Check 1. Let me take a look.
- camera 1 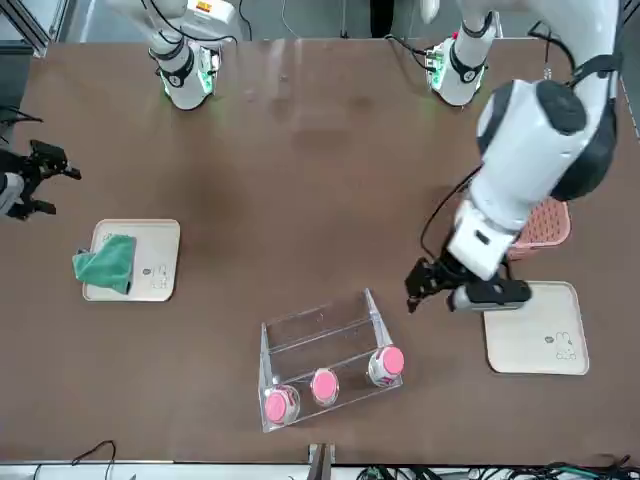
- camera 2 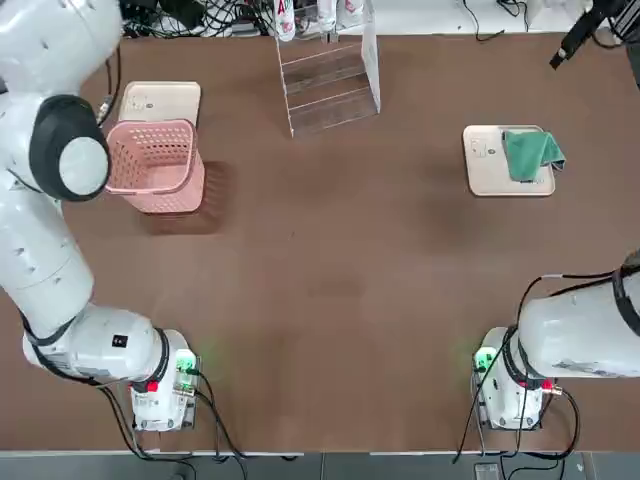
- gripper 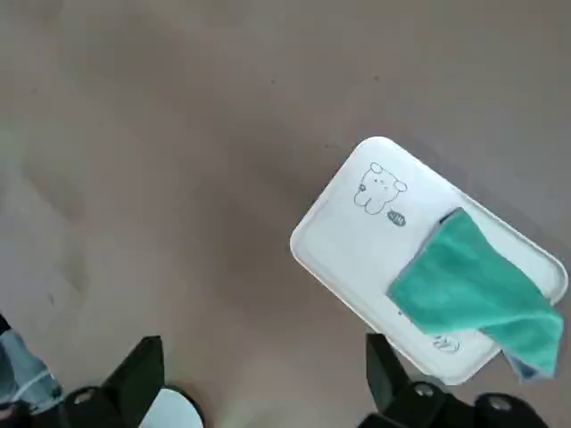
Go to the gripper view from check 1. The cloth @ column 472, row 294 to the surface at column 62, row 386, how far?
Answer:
0.863 m
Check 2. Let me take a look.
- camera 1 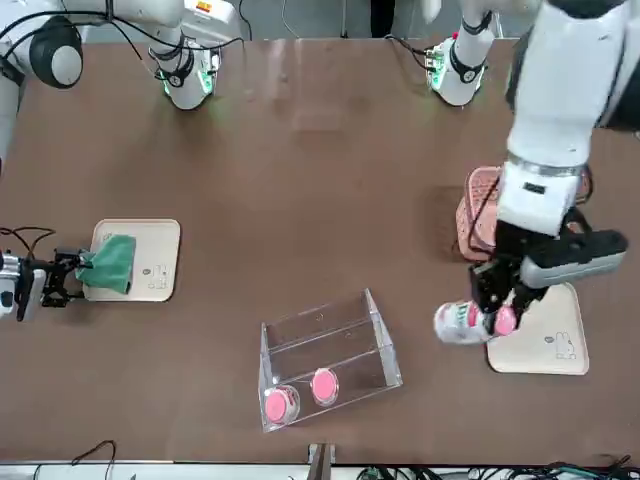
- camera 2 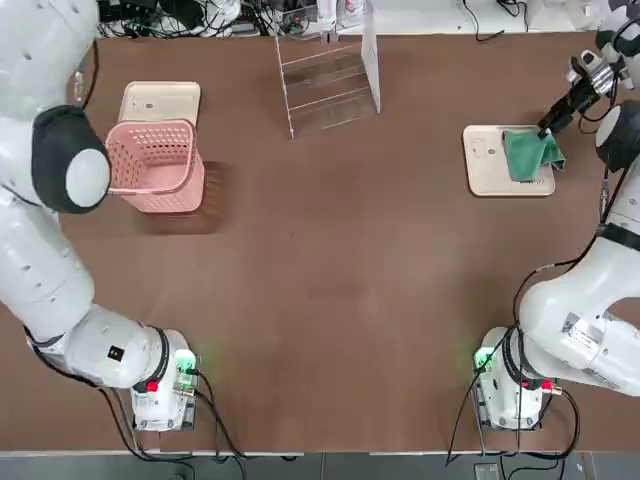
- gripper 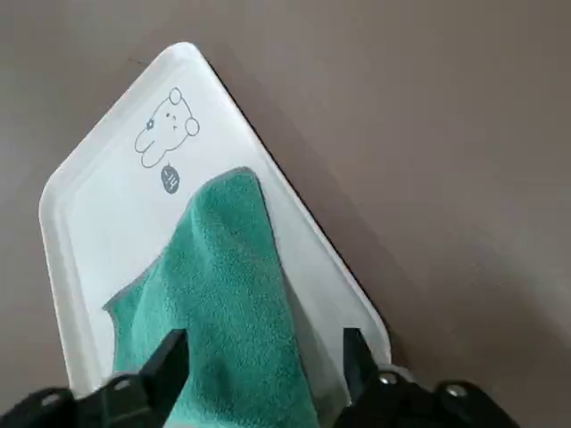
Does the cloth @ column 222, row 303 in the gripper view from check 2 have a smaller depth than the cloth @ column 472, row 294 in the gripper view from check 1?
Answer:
yes
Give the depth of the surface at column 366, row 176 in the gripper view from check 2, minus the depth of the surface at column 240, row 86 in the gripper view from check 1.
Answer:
-0.350 m
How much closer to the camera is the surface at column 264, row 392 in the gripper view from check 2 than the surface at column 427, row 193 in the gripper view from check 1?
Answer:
0.304 m
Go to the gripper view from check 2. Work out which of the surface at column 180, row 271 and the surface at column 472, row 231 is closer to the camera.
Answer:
the surface at column 472, row 231
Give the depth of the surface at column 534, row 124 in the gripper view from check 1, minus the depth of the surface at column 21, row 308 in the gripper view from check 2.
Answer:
0.082 m
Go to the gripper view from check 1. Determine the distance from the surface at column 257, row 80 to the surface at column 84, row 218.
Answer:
0.457 m
